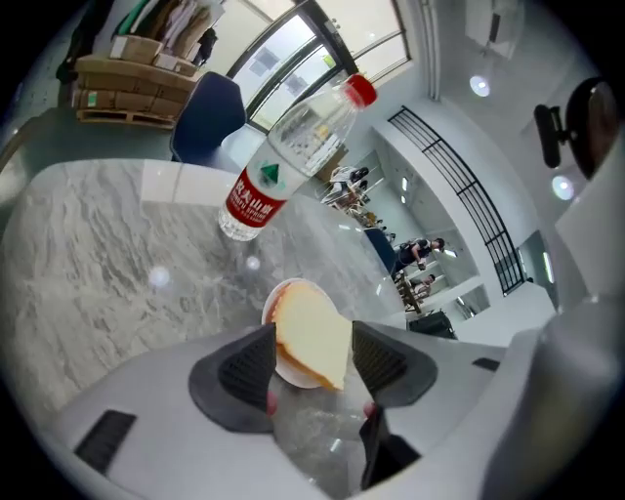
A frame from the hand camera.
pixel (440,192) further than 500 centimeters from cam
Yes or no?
No.
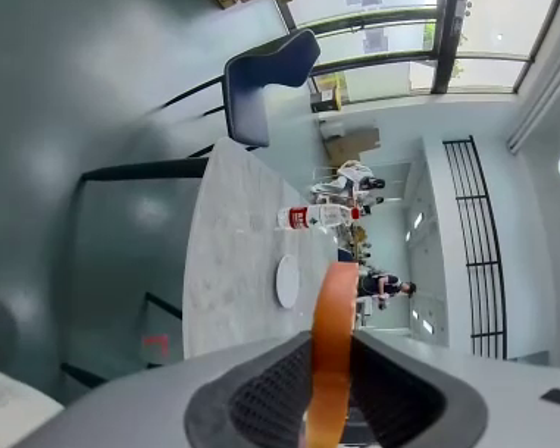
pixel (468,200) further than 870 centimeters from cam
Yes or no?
No.
